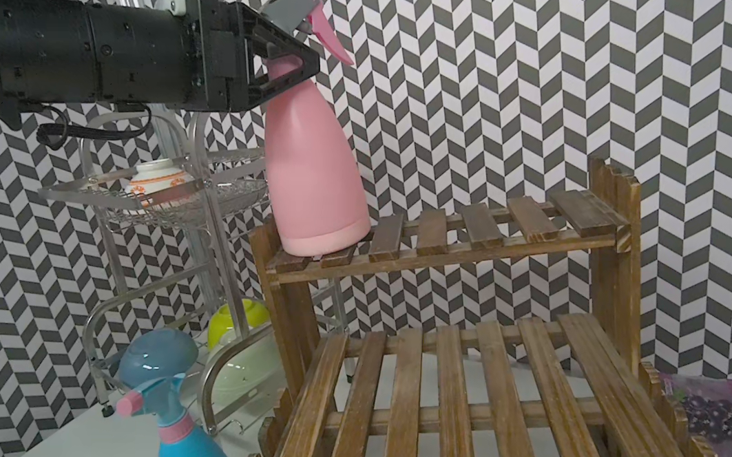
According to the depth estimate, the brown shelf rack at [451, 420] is 0.36m from the camera.
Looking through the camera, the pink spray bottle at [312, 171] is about 0.37m away.
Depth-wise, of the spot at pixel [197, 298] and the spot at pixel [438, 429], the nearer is the spot at pixel [438, 429].
